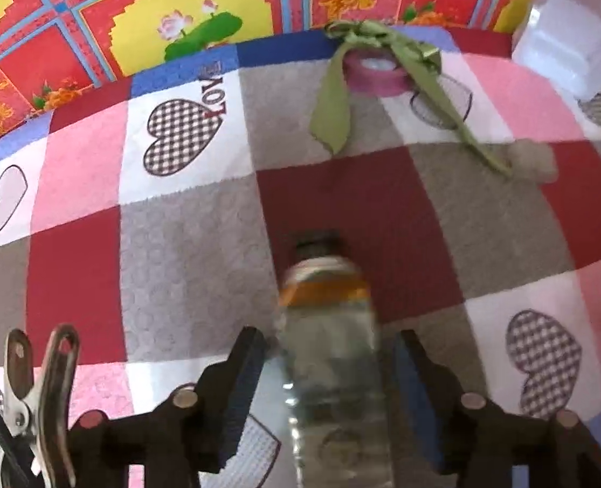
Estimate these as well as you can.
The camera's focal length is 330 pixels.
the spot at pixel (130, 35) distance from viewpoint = 167 mm.
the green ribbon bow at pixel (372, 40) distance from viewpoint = 154 mm.
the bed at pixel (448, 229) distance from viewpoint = 136 mm.
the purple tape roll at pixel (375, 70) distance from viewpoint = 164 mm.
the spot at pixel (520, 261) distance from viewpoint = 128 mm.
